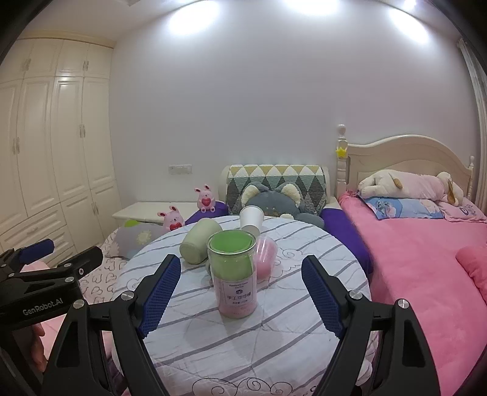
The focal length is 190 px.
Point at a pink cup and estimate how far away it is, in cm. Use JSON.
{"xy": [266, 252], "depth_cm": 35.0}
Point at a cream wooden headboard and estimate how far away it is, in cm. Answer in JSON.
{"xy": [357, 160], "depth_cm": 110.0}
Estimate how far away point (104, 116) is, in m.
1.492
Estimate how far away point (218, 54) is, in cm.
109.5
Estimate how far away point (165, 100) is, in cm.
134.3
